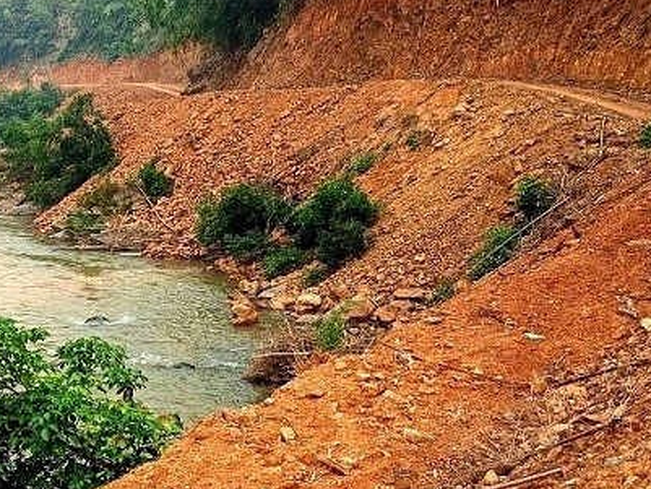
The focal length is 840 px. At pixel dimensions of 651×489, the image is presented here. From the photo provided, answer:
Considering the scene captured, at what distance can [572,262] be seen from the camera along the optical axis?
9.83 m

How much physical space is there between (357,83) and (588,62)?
691 cm

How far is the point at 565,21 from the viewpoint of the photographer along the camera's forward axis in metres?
19.9

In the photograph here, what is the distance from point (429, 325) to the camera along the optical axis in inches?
360

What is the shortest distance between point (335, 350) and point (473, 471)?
4.71m

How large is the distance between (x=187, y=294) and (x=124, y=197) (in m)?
8.03

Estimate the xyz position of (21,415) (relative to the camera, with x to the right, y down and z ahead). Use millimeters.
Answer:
(-2458, 1388, 6668)

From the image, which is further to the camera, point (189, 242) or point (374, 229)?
point (189, 242)

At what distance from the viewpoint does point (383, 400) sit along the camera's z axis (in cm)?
747

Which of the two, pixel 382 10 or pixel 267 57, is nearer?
pixel 382 10

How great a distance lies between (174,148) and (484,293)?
16.7m

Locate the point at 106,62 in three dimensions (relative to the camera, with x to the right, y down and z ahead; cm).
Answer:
(-1456, -1213, 5459)

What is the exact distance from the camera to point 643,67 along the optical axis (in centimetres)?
1767

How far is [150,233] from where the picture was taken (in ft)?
71.6

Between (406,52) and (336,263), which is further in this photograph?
(406,52)

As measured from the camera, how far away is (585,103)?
1637cm

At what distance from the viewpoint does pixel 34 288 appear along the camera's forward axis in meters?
17.0

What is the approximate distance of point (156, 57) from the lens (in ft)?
160

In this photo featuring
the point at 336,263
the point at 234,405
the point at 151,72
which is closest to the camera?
the point at 234,405

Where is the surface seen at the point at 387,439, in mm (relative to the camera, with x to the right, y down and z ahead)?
(467, 1521, 6814)

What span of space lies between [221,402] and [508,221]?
5.91m

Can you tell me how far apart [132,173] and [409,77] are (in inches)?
332

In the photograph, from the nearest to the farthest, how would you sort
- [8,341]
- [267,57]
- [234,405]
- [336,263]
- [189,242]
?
[8,341]
[234,405]
[336,263]
[189,242]
[267,57]
